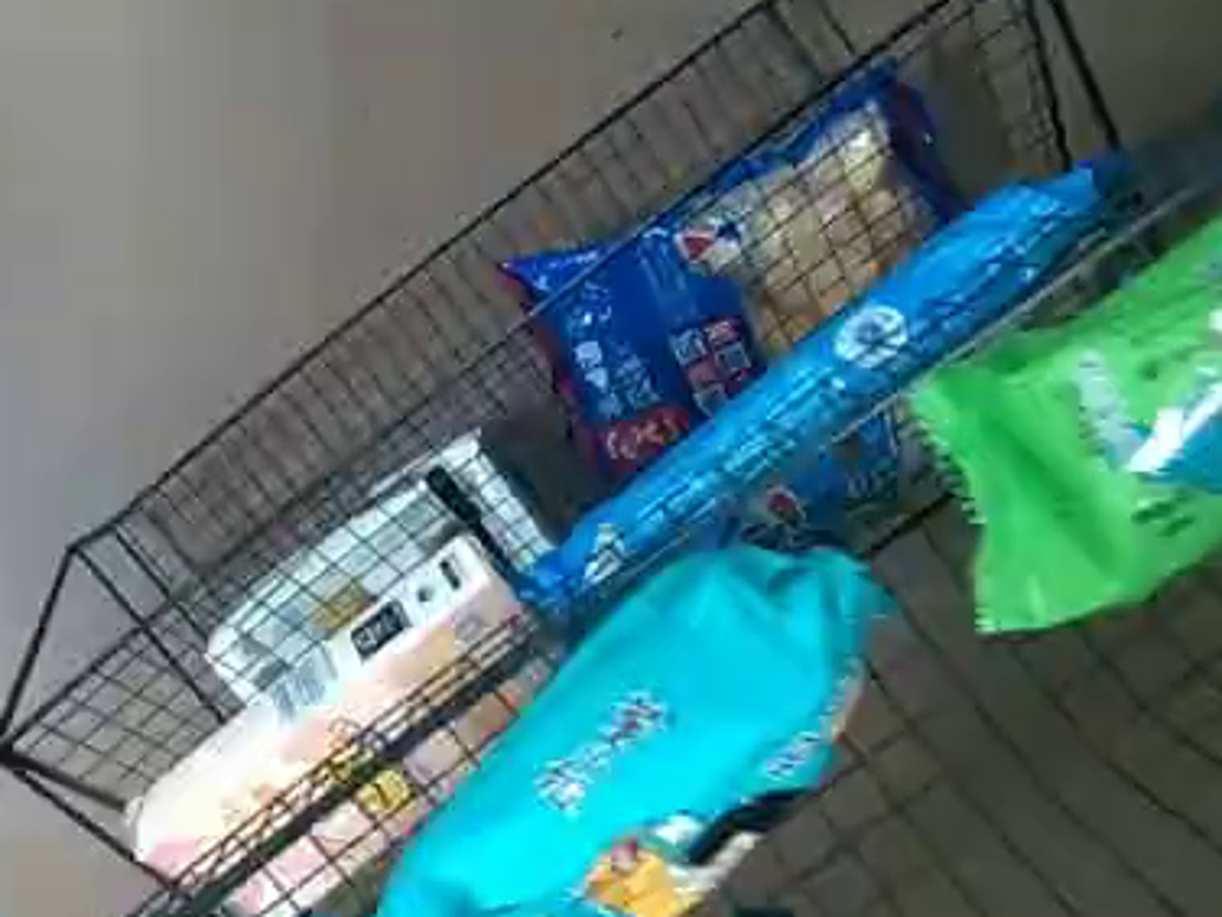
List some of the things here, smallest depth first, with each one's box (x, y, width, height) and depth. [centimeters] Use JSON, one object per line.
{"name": "long blue snack package", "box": [517, 166, 595, 452], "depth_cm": 38.8}
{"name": "dark blue snack bag", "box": [663, 65, 299, 293], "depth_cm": 53.1}
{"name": "dark blue snack bag", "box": [504, 224, 260, 257], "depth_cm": 54.0}

